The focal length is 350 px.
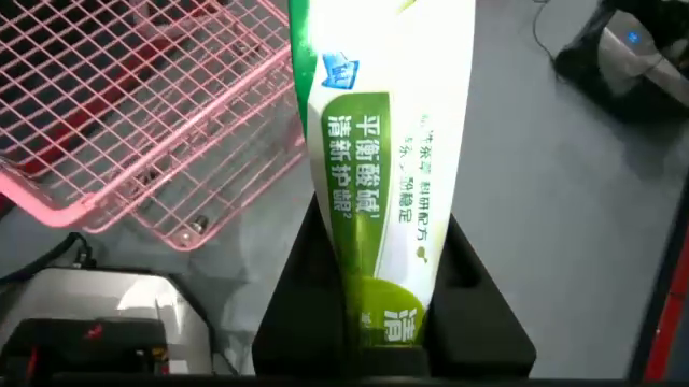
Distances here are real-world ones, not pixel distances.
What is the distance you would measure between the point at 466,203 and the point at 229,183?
0.787 metres

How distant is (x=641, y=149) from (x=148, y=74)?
6.108ft

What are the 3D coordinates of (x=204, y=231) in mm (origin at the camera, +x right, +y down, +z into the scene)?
(-386, 91, 997)

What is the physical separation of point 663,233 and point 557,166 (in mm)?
563

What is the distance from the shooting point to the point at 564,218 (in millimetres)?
1307

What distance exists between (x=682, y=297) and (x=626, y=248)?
0.221 m

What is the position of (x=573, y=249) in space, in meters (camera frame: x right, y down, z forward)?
(0.870, 0.187, 1.303)

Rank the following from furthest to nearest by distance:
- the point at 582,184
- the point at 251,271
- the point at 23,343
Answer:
the point at 582,184
the point at 251,271
the point at 23,343

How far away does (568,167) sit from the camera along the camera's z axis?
52.61 inches

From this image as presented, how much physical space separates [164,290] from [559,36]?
5.418 feet

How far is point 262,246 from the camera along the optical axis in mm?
1054

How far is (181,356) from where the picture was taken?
0.744 m

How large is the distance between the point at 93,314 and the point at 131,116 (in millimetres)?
568

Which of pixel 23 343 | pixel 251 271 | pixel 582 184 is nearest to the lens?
pixel 23 343

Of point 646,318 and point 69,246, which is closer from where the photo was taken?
point 69,246

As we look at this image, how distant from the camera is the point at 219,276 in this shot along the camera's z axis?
1.015 meters

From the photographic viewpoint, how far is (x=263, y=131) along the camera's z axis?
3.579 feet

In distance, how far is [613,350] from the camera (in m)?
1.300

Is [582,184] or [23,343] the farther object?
[582,184]

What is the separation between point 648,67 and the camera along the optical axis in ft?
3.937

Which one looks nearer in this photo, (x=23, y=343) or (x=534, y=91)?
(x=23, y=343)

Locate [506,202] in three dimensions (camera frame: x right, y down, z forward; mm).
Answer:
(595, 11, 1254)

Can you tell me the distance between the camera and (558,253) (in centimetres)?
128.5
